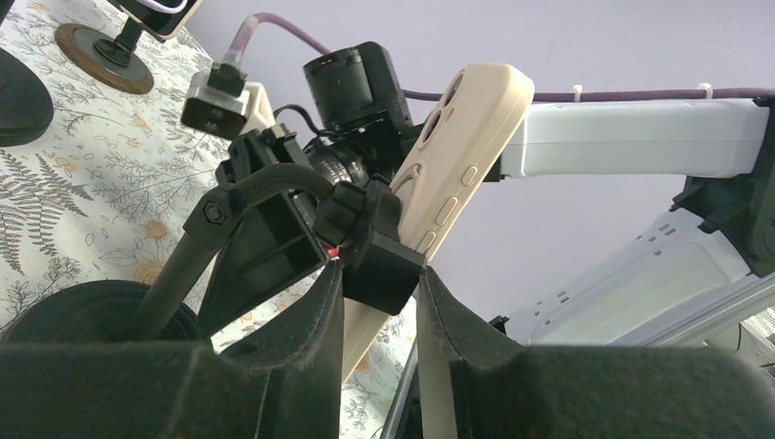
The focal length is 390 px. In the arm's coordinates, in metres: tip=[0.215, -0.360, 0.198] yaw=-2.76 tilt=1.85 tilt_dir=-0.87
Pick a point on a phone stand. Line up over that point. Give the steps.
Phone stand: at (100, 54)
Spot straight below the gripper: (383, 273)
Gap right in the image ≈ -0.252 m
Gap up in the image ≈ 0.322 m
Image right, in the arm's axes = (cos(yaw), sin(yaw)) = (cos(-2.76), sin(-2.76)) = (-0.928, -0.372)
Image up, in the arm's axes = (-sin(yaw), cos(yaw)) = (0.372, -0.928)
Move = gap right * image right + gap up * image up = -0.252 * (-0.928, -0.372) + 0.322 * (0.372, -0.928) = (0.354, -0.205) m
Goal = tip + move = (0.215, -0.360) + (0.354, -0.205) = (0.569, -0.565) m
Distance to move = sqrt(0.354^2 + (-0.205)^2) = 0.409 m
Lined up before moving (within 0.02 m)? 0.409 >= 0.02, so no
